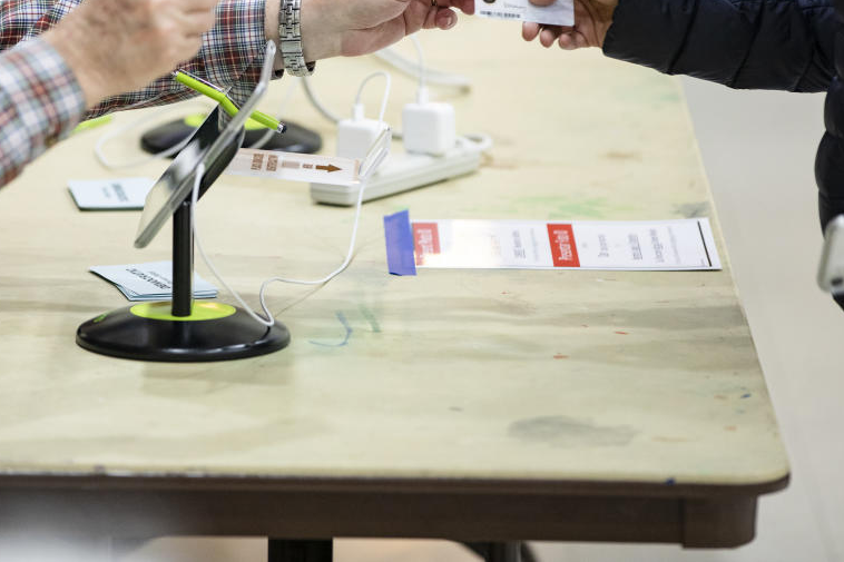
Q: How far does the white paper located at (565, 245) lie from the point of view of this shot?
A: 2.07 m.
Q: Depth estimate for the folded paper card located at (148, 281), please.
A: 1.99 m.
